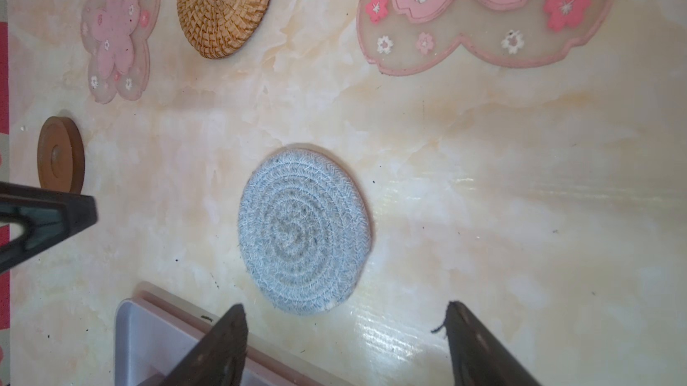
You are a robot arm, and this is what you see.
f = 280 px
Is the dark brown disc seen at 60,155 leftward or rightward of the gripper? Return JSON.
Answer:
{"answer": "left"}
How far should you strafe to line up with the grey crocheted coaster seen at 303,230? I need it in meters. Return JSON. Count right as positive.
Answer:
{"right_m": -0.026}
